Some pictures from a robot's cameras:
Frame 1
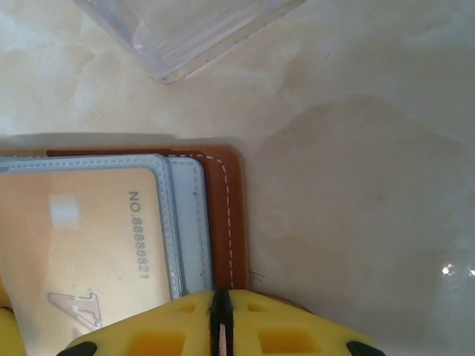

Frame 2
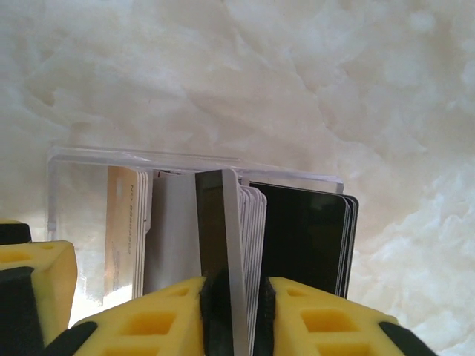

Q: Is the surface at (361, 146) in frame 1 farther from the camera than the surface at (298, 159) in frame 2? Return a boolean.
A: false
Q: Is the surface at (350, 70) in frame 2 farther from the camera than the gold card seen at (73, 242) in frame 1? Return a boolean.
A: true
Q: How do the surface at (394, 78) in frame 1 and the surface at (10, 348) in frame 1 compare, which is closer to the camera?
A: the surface at (394, 78) in frame 1
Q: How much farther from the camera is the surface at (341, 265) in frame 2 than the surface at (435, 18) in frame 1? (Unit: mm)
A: 34mm
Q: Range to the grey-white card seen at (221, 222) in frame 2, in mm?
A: roughly 90mm
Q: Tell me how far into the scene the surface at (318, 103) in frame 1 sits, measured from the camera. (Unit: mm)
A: roughly 77mm
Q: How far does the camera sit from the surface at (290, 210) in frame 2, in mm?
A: roughly 104mm
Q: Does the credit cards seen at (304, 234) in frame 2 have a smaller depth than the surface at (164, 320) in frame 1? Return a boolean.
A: false
